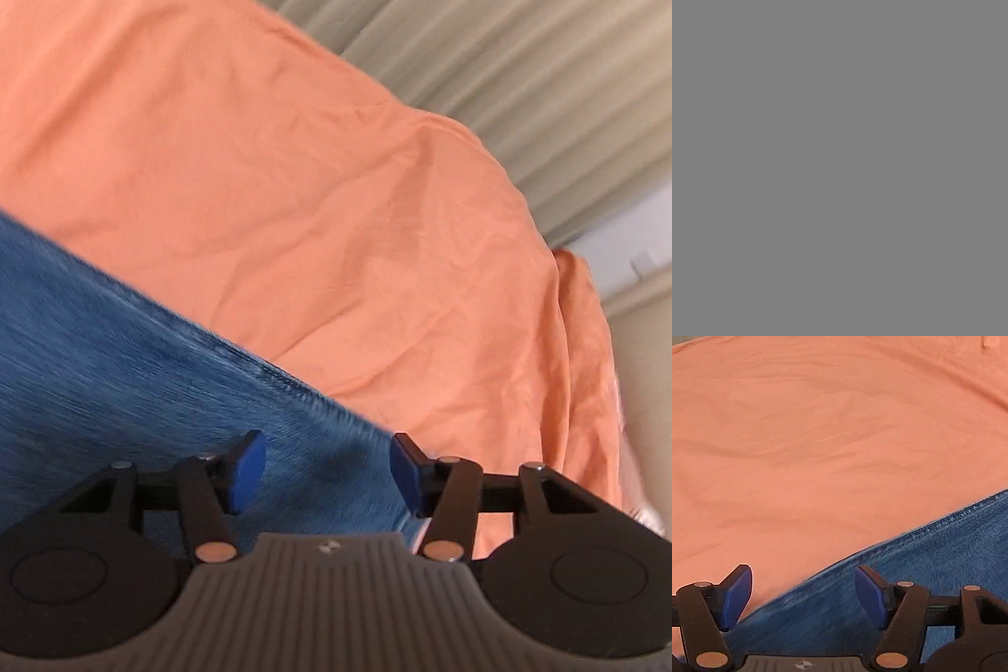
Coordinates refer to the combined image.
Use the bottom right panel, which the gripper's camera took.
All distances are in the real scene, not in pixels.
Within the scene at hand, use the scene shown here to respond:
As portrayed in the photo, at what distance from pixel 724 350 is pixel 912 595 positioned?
0.645 m

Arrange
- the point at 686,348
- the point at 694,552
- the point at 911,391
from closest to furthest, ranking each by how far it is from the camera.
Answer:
the point at 694,552 → the point at 911,391 → the point at 686,348

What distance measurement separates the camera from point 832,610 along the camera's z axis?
22.0cm

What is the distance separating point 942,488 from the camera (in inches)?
12.42

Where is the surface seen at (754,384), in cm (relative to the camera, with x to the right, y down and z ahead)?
(-13.3, -19.2, 45.1)

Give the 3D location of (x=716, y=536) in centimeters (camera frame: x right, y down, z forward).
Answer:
(-11.8, 3.1, 27.6)

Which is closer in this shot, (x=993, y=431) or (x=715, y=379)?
(x=993, y=431)

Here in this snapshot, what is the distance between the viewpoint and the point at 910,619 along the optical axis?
8.4 cm

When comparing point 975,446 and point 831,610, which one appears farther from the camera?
point 975,446

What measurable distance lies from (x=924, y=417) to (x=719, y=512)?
0.931 feet

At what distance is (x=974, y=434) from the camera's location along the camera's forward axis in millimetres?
372

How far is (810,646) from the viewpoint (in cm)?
20.0

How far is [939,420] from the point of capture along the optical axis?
387 mm

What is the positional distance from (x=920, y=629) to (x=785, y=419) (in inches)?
13.91

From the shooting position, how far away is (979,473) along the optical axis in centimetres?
32.8

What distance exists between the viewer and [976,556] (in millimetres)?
263
